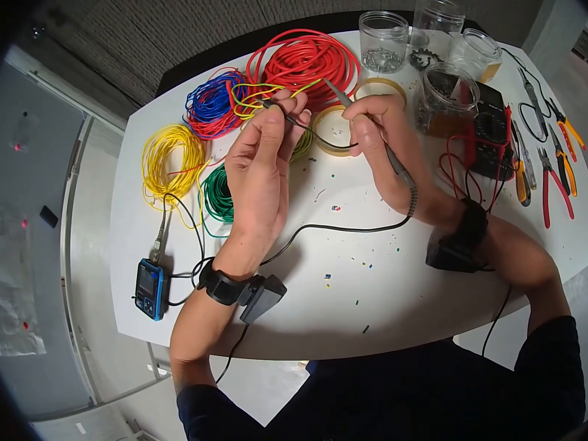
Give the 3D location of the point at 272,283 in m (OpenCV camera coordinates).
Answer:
(-0.025, 0.073, 0.255)

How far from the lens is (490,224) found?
18.1 centimetres

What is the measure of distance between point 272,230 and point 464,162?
291mm

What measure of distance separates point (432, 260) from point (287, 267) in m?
0.190

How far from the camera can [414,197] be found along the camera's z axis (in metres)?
0.183

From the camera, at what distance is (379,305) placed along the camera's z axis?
0.264 meters

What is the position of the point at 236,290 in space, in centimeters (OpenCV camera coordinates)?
(-6.6, 8.0, 24.6)

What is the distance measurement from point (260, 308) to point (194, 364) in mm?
135

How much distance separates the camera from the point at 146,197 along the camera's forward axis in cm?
38.3

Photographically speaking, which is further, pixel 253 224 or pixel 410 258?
pixel 410 258

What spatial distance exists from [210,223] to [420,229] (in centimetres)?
31.2

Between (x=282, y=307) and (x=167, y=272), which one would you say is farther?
(x=167, y=272)

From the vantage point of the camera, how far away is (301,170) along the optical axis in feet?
1.065

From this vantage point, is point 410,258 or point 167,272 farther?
point 167,272

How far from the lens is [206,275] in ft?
0.769

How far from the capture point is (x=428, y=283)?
0.825 feet

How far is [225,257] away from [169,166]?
0.944 ft

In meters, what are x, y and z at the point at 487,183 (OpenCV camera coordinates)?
(0.291, -0.057, 0.245)

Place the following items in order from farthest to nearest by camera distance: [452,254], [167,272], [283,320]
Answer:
[167,272]
[283,320]
[452,254]

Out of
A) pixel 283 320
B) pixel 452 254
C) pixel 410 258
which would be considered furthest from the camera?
pixel 283 320

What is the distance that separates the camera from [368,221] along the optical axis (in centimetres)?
29.0

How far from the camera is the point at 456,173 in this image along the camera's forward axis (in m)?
0.264

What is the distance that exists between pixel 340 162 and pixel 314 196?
62 millimetres
